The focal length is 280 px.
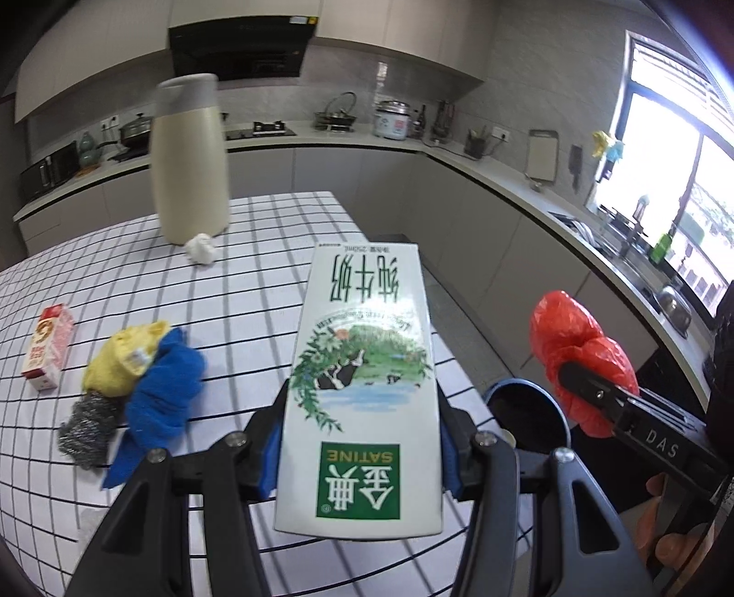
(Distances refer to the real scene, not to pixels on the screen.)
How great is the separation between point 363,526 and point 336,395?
45mm

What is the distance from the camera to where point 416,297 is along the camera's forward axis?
0.116m

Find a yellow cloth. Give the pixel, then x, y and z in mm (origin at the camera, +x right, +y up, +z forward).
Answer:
[124,358], at (-187, -37, 164)

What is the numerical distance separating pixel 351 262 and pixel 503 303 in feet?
4.804

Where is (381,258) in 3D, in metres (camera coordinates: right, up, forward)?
(0.011, 0.025, 0.129)

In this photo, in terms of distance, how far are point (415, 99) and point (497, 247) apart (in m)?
1.568

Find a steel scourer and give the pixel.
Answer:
(87, 427)

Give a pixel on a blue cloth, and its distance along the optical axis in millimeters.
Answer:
[165,391], 170 millimeters

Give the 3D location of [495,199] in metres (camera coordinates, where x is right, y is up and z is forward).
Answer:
(0.716, 0.587, 1.254)

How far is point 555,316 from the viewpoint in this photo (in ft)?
0.508

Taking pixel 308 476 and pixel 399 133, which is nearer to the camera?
pixel 308 476

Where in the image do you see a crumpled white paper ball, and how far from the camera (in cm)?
(202, 248), 32.7 cm

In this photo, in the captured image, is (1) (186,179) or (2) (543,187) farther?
(2) (543,187)

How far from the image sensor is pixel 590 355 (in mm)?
128

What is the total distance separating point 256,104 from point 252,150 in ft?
2.071

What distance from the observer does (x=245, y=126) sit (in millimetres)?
1559

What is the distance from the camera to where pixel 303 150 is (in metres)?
1.432

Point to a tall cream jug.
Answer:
(191, 161)

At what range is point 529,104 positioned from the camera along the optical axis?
4.129ft

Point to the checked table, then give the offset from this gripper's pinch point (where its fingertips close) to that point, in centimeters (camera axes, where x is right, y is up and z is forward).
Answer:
[257, 294], offset (-12.0, 5.6, 18.9)

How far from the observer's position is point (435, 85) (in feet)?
5.813

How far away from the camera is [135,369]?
0.555ft
